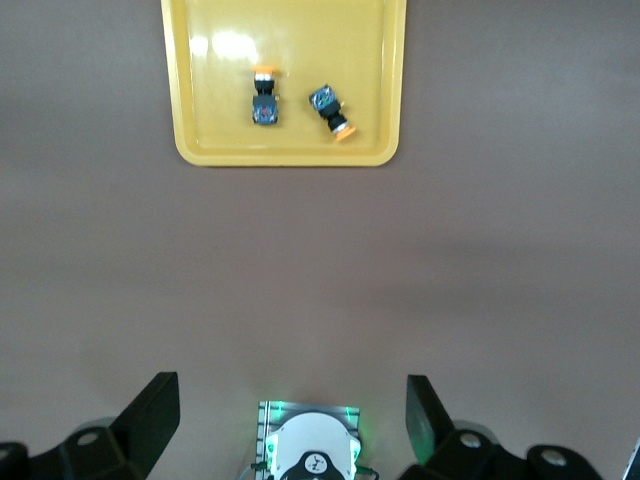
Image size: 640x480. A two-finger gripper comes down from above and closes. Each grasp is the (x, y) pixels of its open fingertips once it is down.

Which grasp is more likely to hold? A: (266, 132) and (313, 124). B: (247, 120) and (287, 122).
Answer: B

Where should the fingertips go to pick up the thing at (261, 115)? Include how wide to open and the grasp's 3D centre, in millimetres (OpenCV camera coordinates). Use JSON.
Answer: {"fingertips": [[248, 99], [284, 100]], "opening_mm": 53, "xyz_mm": [-84, -212, 578]}

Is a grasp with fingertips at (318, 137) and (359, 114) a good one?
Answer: Yes

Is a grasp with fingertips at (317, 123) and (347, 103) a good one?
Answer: Yes

